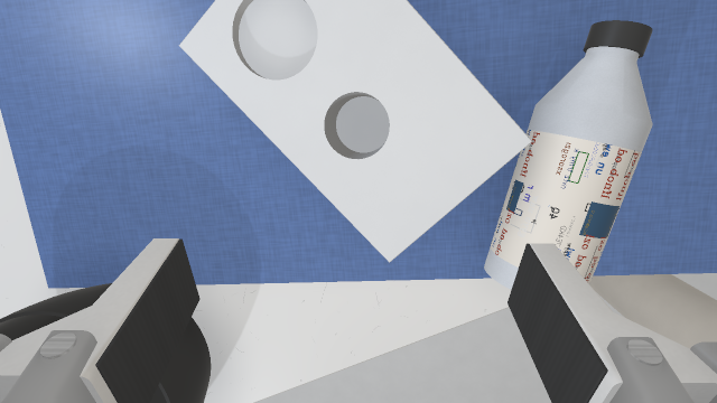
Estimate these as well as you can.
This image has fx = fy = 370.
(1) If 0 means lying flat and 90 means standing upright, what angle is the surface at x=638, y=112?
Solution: 36°
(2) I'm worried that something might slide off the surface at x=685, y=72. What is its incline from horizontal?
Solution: 0°
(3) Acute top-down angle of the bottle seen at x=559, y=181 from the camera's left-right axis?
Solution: 78°
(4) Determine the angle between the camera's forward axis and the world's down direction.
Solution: 14°
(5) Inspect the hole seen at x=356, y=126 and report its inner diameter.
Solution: 0.04 meters
